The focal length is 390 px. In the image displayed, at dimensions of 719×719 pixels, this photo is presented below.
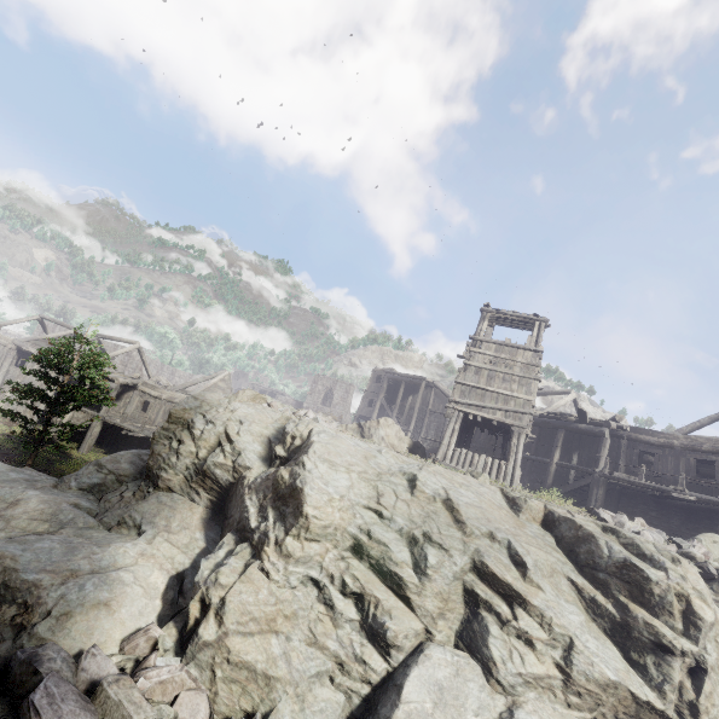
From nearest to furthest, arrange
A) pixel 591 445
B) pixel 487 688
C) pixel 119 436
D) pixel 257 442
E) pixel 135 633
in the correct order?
pixel 487 688
pixel 135 633
pixel 257 442
pixel 591 445
pixel 119 436

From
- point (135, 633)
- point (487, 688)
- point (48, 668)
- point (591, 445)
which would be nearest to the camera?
point (48, 668)

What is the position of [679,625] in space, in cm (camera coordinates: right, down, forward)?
(720, 599, 865)

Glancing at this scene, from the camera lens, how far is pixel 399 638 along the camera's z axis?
318 inches

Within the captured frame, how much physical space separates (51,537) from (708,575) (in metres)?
18.0

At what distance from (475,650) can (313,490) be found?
4.93 m

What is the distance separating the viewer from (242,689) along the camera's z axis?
298 inches

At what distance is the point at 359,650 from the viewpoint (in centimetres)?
815

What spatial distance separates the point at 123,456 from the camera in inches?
652

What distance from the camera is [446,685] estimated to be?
7506 mm

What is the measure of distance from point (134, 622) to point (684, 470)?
23.5 metres

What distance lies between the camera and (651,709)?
8.18 metres

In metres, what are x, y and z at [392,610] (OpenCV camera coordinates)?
(0.73, 5.55, 8.53)

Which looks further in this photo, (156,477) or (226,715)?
(156,477)

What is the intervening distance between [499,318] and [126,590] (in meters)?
18.9

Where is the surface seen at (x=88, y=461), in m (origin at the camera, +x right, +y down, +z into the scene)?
(-17.64, 6.68, 25.43)

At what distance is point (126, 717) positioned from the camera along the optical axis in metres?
6.10

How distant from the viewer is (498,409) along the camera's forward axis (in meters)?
17.8

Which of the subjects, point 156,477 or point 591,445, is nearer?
point 156,477

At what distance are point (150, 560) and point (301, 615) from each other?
5.07 meters

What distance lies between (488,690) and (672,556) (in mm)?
5811

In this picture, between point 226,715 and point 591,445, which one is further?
point 591,445

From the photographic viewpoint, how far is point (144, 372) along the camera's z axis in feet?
156
